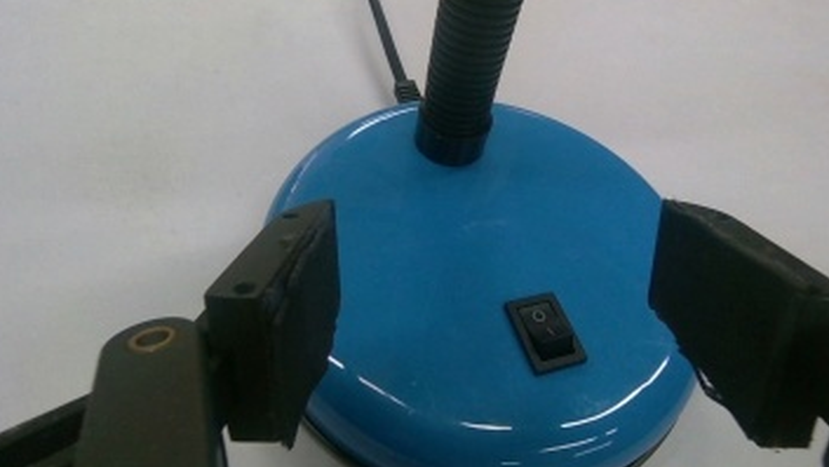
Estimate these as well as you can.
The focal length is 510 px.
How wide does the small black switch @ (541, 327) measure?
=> 0.5 inches
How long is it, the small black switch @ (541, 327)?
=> 0.8 inches
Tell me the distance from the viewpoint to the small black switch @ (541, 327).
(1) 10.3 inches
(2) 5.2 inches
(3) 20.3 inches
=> (2) 5.2 inches
